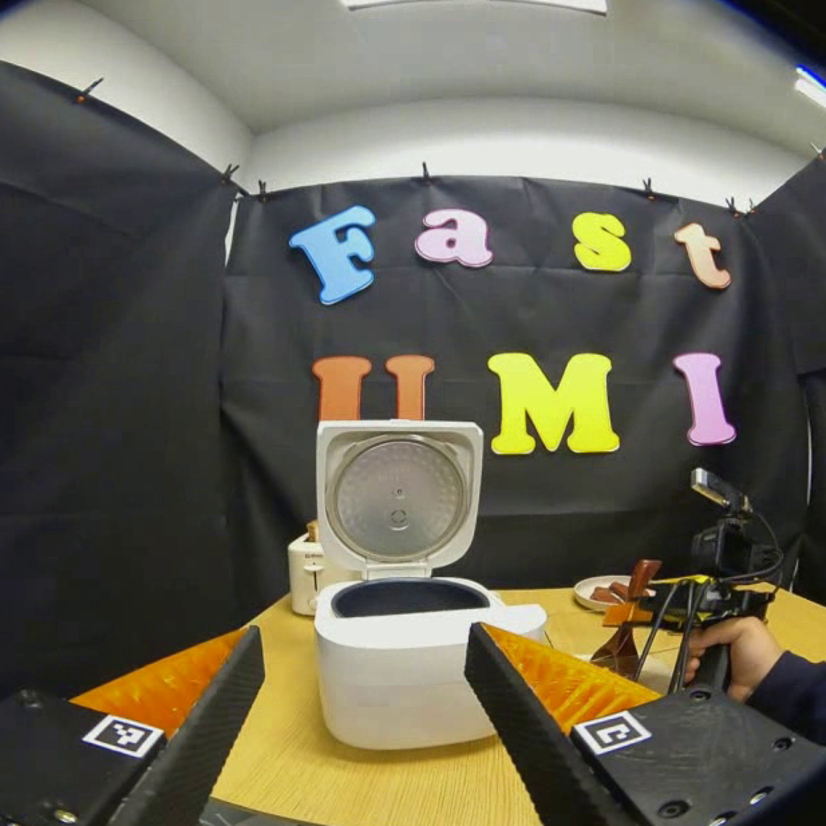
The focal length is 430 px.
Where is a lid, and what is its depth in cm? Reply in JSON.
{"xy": [394, 463], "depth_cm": 55.5}
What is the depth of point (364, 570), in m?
0.570
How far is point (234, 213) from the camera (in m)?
1.100
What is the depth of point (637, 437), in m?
0.908
